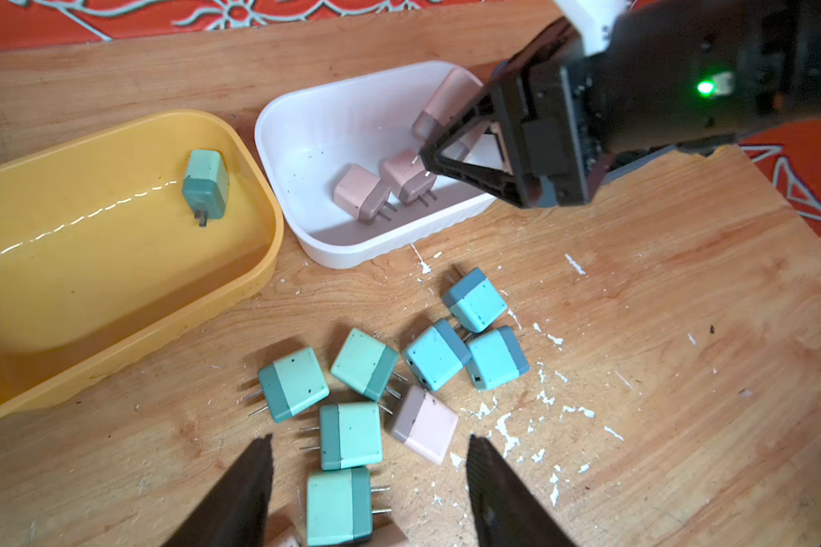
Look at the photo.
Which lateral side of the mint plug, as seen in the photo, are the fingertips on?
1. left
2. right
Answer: 2. right
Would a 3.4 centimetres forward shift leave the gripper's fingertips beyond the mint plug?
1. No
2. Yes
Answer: 1. No
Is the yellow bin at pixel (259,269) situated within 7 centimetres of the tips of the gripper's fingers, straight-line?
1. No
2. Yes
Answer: 1. No
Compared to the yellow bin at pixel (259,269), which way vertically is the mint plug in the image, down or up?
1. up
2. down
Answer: 2. down
